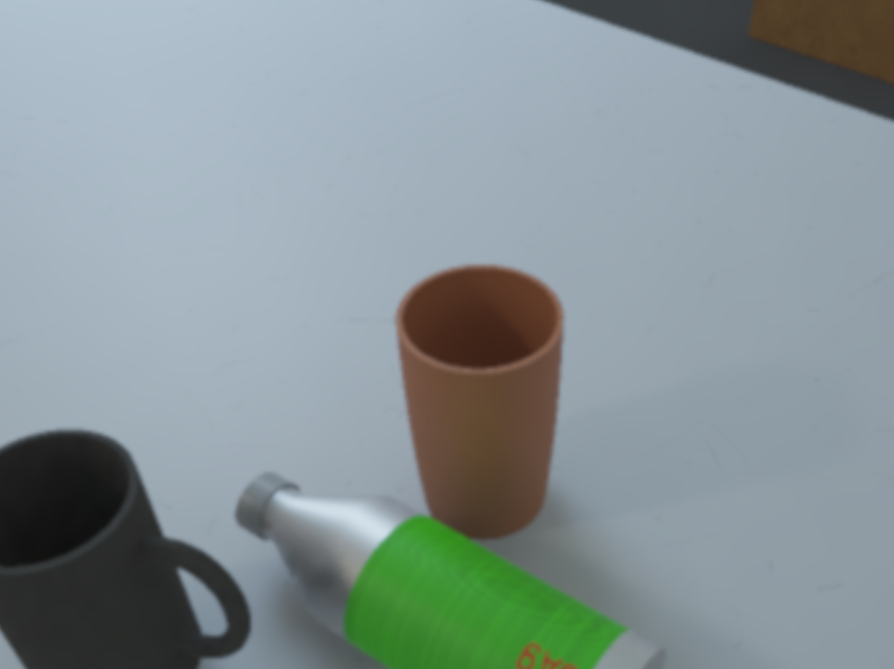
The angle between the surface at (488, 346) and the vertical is 2°.
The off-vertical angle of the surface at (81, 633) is 0°.
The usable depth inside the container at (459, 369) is 0.117 m.
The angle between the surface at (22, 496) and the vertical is 0°.
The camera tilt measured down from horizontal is 41°.
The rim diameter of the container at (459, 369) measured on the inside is 0.069 m.
